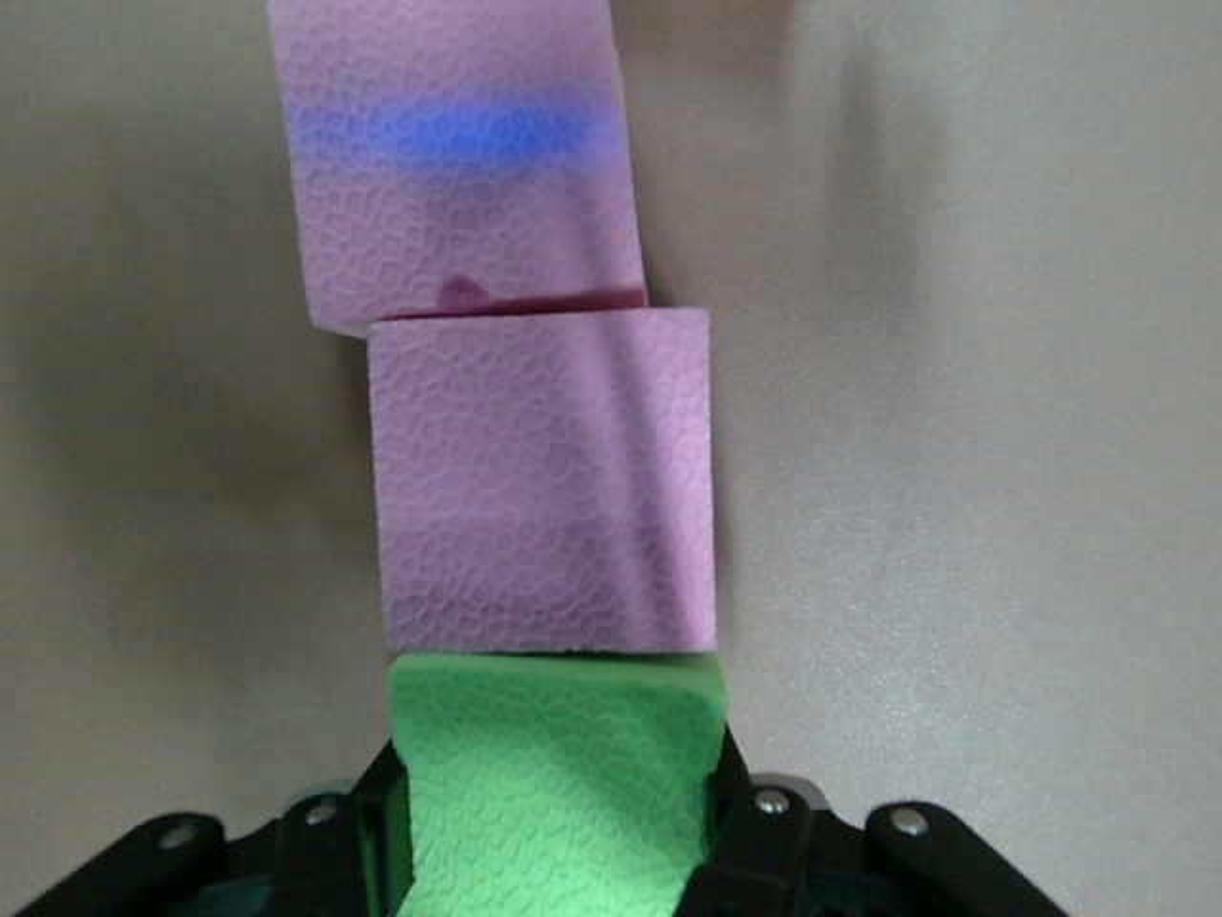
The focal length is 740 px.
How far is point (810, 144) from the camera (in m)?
0.18
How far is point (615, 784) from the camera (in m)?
0.12
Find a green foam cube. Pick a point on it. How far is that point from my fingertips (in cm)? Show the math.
Where the fingertips would meet: at (566, 730), depth ≈ 16.4 cm
Green foam cube: at (558, 774), depth ≈ 12.5 cm
Ahead = object depth - fingertip depth = 12.5 - 16.4 = -3.9 cm
Right of the fingertips ≈ 0.1 cm
Down from the fingertips ≈ -0.7 cm
Distance = √(ahead² + right² + down²) = √((-3.9)² + 0.1² + (-0.7)²) = 4.0 cm
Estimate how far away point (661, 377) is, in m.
0.13
